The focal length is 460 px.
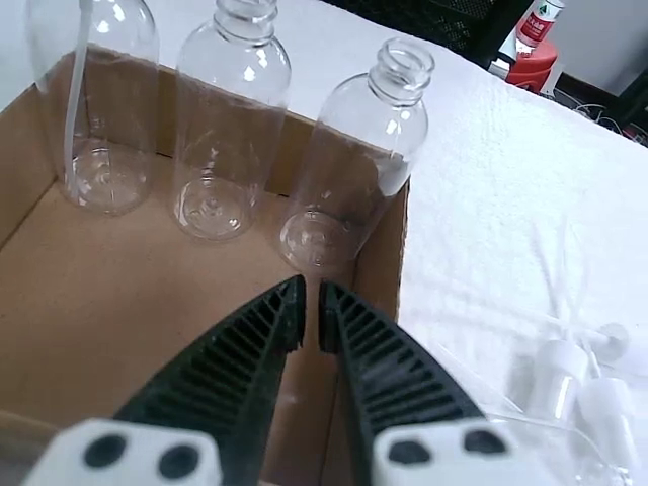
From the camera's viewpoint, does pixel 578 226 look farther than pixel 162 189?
Yes

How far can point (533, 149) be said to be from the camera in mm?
399

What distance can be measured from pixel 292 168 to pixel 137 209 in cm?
8.0

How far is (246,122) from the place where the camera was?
0.573 ft

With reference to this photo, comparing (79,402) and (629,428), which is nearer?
(79,402)

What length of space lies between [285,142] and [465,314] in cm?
13.9

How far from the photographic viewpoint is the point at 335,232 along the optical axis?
21.3 centimetres

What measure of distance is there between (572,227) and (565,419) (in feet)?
0.56

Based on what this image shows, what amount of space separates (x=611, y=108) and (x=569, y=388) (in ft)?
6.41

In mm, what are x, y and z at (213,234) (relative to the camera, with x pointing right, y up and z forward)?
(-59, 4, 226)

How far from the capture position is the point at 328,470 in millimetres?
179

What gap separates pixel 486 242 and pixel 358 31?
0.24 metres

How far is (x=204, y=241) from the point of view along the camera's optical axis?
230 millimetres

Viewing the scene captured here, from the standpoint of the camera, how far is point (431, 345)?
240 mm

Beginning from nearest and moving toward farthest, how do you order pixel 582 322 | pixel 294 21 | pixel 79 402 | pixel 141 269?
pixel 79 402
pixel 141 269
pixel 582 322
pixel 294 21

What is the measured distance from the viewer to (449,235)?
0.30 meters

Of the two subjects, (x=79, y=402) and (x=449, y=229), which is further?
(x=449, y=229)

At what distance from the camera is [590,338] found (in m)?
0.28

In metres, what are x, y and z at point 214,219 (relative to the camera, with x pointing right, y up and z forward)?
(-0.057, 0.012, 0.220)

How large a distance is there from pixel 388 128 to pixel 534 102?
14.05 inches

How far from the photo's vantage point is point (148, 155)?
0.22 meters

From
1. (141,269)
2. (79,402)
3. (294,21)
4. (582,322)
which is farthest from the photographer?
(294,21)

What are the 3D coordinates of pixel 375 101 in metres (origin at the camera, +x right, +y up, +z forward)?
(0.015, 0.050, 0.160)
